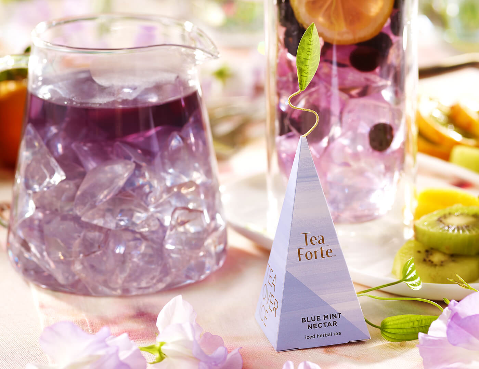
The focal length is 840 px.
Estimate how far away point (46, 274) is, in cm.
44.0
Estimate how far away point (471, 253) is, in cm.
43.4
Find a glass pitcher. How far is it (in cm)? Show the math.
Position in the image: (115, 160)
Endpoints: (115, 294), (117, 16)
Span in the image = √((117 − 115)² + (294 − 16)²) = 278 px
Physical span ≈ 14.2 cm
Depth = focal length × physical span / span in the image = 840 × 14.2 / 278 = 42.9 cm
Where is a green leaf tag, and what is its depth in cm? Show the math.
Position in the image: (308, 56)
Endpoints: (302, 90), (313, 22)
Span in the image = √((313 − 302)² + (90 − 22)²) = 69 px
Physical span ≈ 2.9 cm
Depth = focal length × physical span / span in the image = 840 × 2.9 / 69 = 35.3 cm
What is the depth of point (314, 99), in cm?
45.8
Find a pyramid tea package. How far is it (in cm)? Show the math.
Position in the image: (307, 253)
Endpoints: (307, 27), (310, 346)
Span in the image = √((310 − 307)² + (346 − 27)²) = 319 px
Physical span ≈ 14.4 cm
Depth = focal length × physical span / span in the image = 840 × 14.4 / 319 = 37.9 cm
